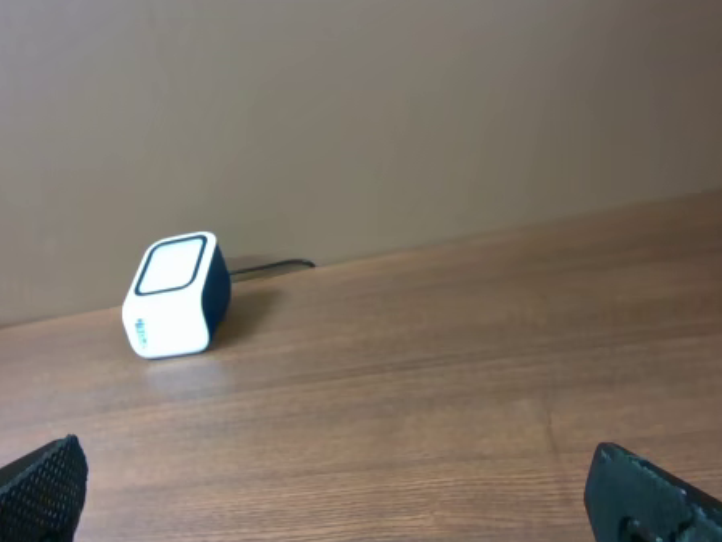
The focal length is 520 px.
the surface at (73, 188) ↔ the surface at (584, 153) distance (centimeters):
59.0
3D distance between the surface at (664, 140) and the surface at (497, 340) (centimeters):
31.6
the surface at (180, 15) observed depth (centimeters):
52.3
